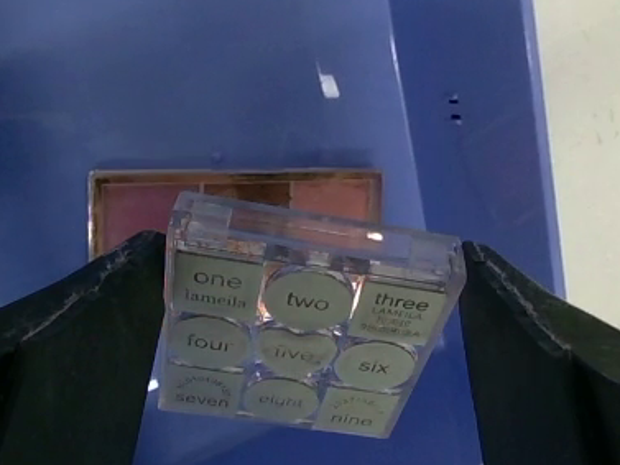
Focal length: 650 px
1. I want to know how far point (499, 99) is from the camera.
7.9 in
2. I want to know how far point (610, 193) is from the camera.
12.3 in
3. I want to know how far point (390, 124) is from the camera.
9.9 in
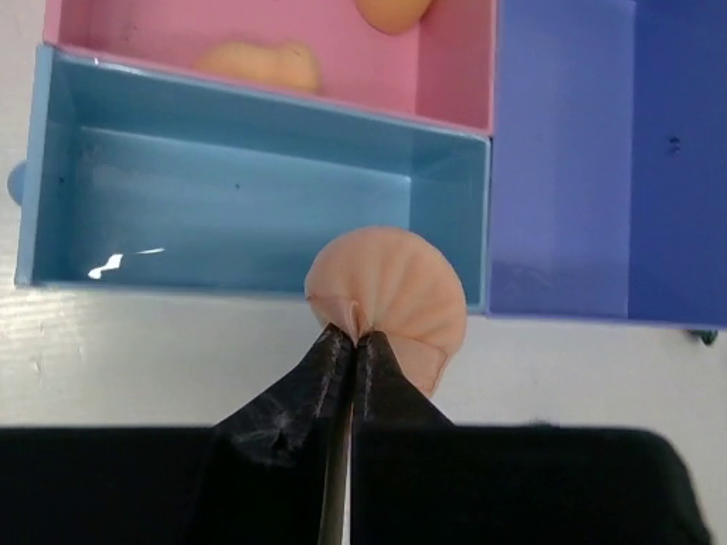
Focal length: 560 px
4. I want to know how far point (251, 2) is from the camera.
10.5 in
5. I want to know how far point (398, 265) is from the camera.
5.6 in
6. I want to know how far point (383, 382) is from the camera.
4.0 in
